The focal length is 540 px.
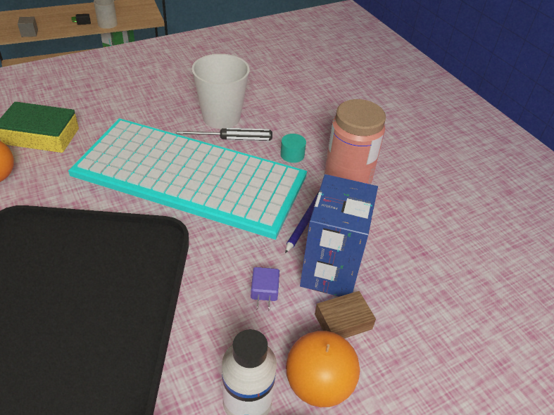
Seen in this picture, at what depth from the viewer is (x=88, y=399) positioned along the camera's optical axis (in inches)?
20.65

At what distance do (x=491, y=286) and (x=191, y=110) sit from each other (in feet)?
1.693

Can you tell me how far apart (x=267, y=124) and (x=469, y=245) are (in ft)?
1.164

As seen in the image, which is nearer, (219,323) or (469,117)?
(219,323)

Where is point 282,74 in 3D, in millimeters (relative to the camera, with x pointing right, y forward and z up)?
(10, 959, 237)

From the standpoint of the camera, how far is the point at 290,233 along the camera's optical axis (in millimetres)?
696

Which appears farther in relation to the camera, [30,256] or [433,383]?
[30,256]

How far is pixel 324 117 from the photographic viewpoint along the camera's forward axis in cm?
87.6

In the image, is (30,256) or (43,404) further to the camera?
(30,256)

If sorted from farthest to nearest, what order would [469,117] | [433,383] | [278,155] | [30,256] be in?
[469,117] > [278,155] > [30,256] > [433,383]

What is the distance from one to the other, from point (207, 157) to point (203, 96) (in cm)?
9.9

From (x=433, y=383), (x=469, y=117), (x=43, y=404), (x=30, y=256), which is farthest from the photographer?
(x=469, y=117)

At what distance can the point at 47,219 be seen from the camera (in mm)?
684

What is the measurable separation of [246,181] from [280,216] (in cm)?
7.5

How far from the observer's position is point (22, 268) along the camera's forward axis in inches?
24.74

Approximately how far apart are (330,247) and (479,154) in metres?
0.384

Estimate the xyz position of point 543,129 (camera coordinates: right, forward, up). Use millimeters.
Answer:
(421, 854, 123)

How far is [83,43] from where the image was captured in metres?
2.588

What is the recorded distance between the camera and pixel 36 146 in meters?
0.773

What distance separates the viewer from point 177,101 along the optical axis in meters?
0.882

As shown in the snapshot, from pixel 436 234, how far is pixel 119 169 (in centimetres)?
43.5

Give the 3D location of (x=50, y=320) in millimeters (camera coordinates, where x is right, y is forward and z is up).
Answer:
(-244, 583, -122)

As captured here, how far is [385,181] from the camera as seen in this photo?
2.551 ft
